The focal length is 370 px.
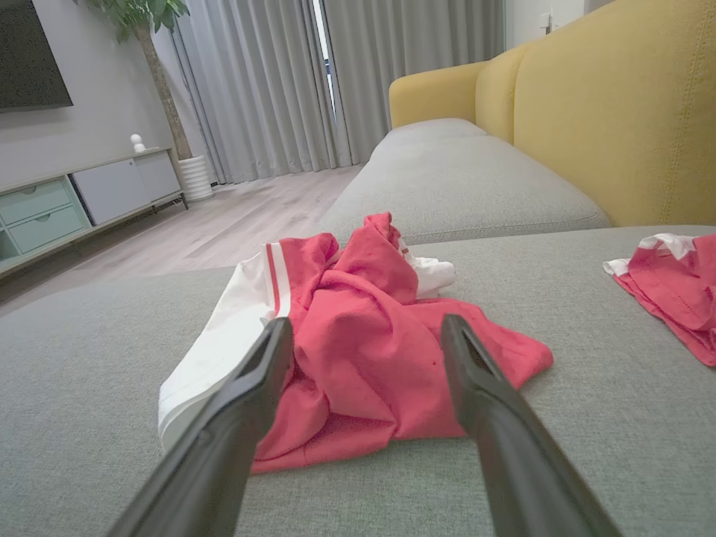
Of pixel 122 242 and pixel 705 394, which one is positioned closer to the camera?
pixel 705 394

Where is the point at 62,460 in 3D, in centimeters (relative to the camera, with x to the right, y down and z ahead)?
(-20.3, 13.1, 23.8)

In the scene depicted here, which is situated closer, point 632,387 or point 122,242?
point 632,387

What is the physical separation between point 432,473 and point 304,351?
9.5 centimetres

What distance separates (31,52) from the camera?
85.99 inches

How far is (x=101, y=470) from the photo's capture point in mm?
225

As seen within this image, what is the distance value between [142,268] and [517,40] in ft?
9.16

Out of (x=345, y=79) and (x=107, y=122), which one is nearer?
(x=107, y=122)

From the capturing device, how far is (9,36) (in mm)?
2057

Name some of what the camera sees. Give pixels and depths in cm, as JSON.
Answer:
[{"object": "garment", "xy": [362, 344], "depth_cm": 20.1}]

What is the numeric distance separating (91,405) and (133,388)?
0.110 ft

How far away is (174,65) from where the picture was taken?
359.4cm

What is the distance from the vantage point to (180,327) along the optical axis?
367 millimetres

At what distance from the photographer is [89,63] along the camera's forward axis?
267.0 centimetres

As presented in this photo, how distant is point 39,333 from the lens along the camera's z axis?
42.9cm

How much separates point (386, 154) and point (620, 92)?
2.908ft

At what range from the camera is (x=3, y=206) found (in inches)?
69.11

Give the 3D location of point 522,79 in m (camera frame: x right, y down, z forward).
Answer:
(0.582, -0.669, 1.340)
